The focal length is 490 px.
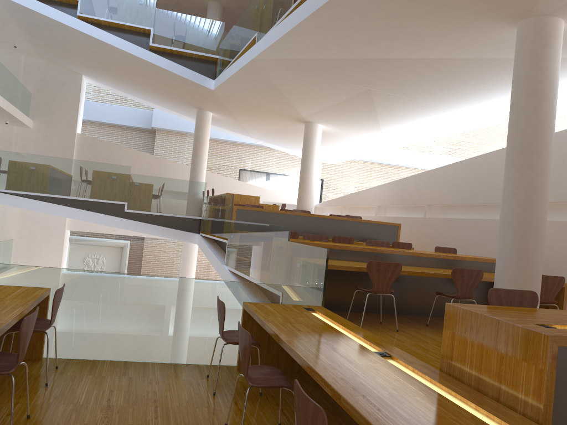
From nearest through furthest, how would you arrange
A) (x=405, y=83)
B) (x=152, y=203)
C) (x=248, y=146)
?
(x=405, y=83) → (x=152, y=203) → (x=248, y=146)

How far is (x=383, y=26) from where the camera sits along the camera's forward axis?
18.6 ft

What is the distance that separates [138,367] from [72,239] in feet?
37.4

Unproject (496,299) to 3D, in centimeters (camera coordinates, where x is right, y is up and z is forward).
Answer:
(137, -56, 316)

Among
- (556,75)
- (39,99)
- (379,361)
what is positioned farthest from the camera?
(39,99)

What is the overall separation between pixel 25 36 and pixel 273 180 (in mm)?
7914

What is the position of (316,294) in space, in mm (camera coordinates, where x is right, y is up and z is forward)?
(311, -771, 4637)

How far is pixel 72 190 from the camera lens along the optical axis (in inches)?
396

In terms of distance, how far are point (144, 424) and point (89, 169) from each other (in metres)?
8.03

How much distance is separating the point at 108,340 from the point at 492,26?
496 cm

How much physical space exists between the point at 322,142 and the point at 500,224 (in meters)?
9.02

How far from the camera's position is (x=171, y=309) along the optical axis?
4379 mm

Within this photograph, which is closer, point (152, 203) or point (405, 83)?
point (405, 83)

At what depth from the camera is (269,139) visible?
15180mm

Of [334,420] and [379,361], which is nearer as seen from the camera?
[379,361]

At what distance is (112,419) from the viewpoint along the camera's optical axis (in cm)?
310

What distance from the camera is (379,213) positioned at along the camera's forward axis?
11930 millimetres

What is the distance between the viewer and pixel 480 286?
20.8ft

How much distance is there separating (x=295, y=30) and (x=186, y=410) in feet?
15.4

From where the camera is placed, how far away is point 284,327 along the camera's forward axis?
3510 mm

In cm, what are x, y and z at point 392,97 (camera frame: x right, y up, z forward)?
(188, 200, 851)

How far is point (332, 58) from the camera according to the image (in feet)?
23.7

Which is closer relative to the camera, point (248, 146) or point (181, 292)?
point (181, 292)
